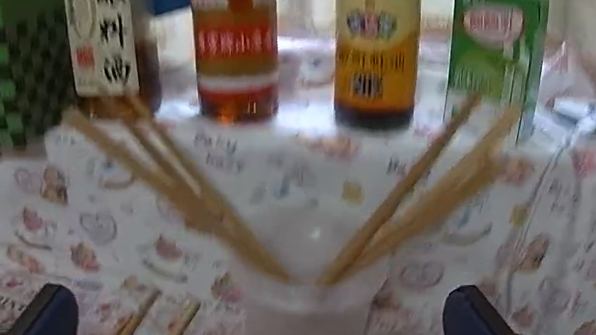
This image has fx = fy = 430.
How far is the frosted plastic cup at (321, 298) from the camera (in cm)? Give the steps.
Actual size ≈ 7.2 cm
Edge pixels: (241, 296), (372, 300)
Size in pixels = √((372 - 241)² + (300 - 296)²) = 131 px
Distance = focal length × actual size / size in pixels = 430 × 7.2 / 131 = 23.6 cm
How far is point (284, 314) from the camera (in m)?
0.221
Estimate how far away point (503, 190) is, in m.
0.275
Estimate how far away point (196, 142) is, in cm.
29.7
